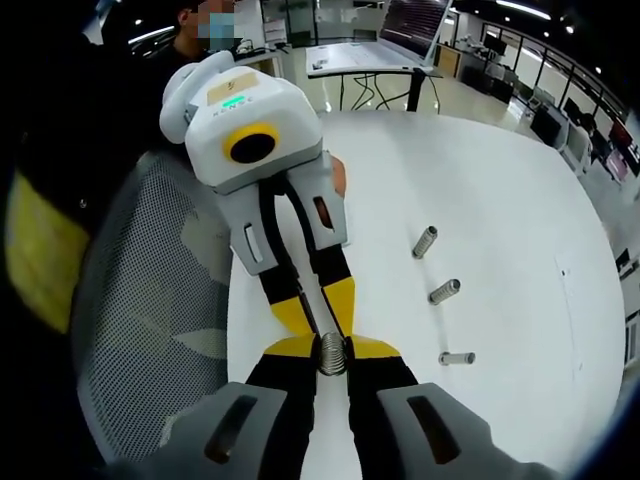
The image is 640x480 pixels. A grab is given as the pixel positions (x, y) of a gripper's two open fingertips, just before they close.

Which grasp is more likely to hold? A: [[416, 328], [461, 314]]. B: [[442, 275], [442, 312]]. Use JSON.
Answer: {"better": "B", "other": "misses"}

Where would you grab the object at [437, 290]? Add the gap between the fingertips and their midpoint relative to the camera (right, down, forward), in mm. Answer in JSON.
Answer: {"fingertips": [[421, 298], [463, 288]], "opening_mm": 57, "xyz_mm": [126, 53, 204]}

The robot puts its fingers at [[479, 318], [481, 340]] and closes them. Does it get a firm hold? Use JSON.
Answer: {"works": false, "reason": "misses"}

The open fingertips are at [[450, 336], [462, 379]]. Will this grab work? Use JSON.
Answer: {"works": true}

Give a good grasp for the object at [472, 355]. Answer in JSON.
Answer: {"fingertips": [[453, 371], [456, 346]]}

